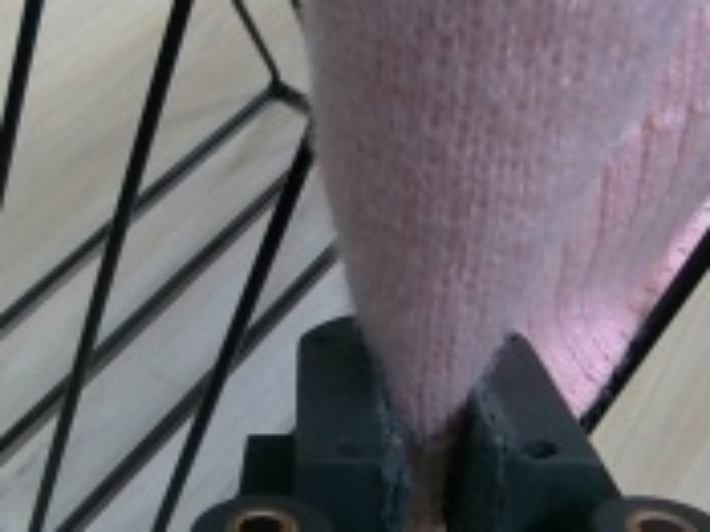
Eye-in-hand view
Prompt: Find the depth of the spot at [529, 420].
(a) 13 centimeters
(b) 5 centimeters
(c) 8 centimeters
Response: c

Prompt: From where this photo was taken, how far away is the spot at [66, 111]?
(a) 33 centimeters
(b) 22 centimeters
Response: a

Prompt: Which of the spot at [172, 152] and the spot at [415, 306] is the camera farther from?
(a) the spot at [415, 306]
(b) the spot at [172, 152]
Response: b

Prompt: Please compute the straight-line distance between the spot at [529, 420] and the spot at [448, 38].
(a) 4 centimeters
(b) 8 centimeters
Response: a

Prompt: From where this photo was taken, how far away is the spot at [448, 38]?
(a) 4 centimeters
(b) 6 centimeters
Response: b

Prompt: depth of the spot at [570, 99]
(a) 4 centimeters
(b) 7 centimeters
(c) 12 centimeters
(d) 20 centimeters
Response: b

